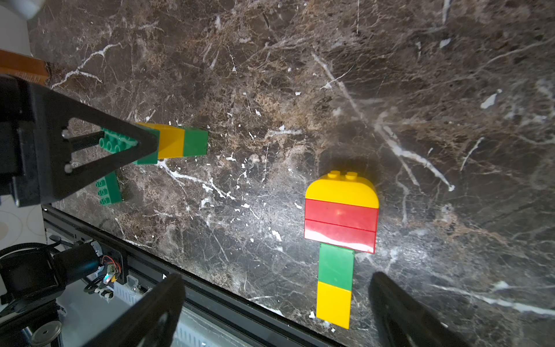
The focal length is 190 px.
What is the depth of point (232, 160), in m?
0.258
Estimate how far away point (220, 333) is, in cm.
30.2
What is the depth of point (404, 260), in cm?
18.7
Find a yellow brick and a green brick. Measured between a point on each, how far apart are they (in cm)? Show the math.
Yellow brick: pixel (333, 303), depth ≈ 19.0 cm
Green brick: pixel (335, 265), depth ≈ 18.4 cm
Difference across the image ≈ 3.7 cm
Depth difference = 19.0 - 18.4 = 0.6 cm
Total distance = sqrt(difference across the image^2 + depth difference^2) = sqrt(3.7^2 + 0.6^2) = 3.7 cm
